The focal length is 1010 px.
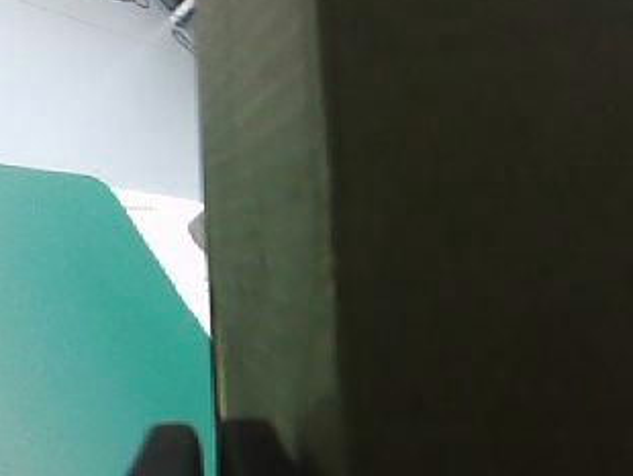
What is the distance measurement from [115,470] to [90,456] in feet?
0.074

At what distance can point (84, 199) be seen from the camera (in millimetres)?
1001

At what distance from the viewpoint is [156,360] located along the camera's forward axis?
895 millimetres

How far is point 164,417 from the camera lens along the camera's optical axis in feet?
2.757

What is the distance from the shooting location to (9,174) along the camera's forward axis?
0.915m

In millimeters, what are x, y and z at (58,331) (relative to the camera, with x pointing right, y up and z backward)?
(-210, -77, -806)

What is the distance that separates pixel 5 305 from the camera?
772mm

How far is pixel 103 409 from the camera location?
779 mm

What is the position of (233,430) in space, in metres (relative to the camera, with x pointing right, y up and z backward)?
(-0.009, -0.021, -0.113)

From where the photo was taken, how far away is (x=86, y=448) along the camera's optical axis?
0.730 m

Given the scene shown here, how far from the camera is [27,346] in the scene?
756mm

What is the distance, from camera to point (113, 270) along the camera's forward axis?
3.103 feet

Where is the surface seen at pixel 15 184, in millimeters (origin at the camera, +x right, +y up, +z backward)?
(-278, 49, -910)
